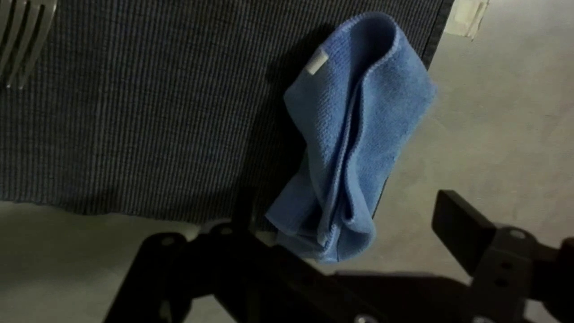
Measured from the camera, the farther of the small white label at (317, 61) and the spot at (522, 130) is the spot at (522, 130).
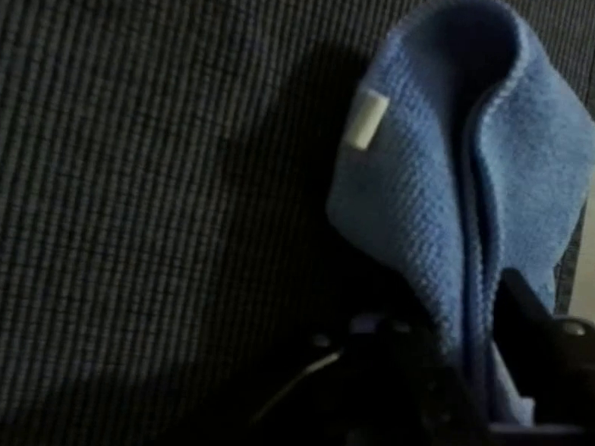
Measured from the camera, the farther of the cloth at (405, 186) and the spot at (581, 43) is the spot at (581, 43).
